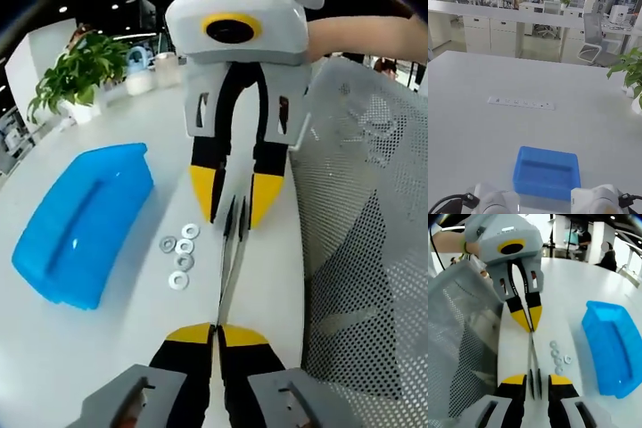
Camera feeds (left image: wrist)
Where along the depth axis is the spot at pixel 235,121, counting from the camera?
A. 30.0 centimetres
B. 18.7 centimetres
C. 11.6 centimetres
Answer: A.
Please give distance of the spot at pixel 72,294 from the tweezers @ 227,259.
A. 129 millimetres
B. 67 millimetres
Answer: A.
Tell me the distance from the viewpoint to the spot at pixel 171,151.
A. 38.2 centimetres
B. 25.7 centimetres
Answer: B.
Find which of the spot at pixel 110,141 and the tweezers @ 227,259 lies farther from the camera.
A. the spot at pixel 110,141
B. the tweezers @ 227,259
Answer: A.
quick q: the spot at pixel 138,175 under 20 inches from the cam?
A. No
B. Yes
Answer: B.
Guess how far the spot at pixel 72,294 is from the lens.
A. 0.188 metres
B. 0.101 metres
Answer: B.
